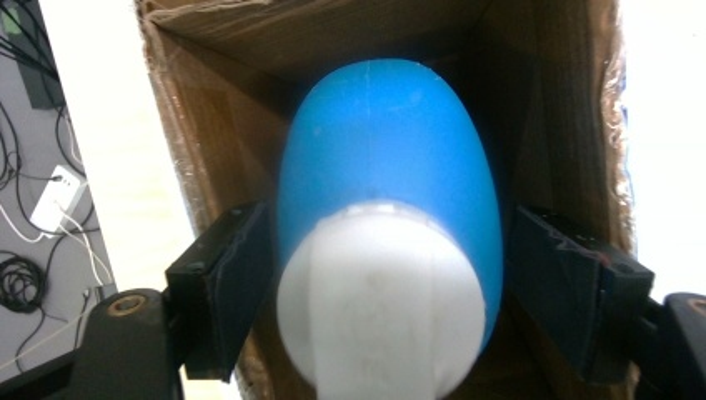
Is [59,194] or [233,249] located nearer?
[233,249]

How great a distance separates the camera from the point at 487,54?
144 millimetres

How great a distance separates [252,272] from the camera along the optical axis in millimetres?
81

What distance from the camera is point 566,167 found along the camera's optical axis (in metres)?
0.093

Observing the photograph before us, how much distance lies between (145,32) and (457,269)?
0.085 m

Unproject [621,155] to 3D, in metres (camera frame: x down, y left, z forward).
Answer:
(-0.009, -0.055, 0.073)

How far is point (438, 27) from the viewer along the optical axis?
5.35 inches

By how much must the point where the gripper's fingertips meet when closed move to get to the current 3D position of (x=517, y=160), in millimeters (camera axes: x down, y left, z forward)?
(-22, -49, 17)

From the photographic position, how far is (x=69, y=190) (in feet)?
3.485

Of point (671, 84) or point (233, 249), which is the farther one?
point (671, 84)

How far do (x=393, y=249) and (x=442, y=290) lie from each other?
0.037ft

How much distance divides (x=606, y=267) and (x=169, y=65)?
10.1 cm

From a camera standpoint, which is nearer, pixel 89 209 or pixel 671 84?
pixel 671 84

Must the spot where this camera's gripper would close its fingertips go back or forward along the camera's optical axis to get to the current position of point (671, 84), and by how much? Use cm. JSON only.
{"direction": "forward", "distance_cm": 9.7}

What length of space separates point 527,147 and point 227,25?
9.7 centimetres

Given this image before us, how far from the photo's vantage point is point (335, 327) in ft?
0.211

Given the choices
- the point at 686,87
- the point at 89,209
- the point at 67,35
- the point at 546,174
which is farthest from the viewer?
the point at 89,209

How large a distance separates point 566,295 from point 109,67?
0.337 meters

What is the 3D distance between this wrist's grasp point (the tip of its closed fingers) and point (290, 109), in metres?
0.078

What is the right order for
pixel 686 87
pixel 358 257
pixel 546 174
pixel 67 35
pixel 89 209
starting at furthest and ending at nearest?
pixel 89 209, pixel 67 35, pixel 686 87, pixel 546 174, pixel 358 257

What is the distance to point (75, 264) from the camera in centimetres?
110.6

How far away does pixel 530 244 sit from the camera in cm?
8.4

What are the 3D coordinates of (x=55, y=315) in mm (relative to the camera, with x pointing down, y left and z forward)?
(369, 955, 1150)

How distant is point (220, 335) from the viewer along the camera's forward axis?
6.8 cm

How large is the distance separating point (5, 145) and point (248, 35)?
4.654ft

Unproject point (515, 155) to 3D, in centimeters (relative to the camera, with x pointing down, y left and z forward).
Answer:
(-1.6, -5.9, 13.1)

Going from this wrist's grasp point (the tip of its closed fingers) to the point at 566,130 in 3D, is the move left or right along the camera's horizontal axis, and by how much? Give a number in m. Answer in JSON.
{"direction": "right", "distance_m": 0.044}
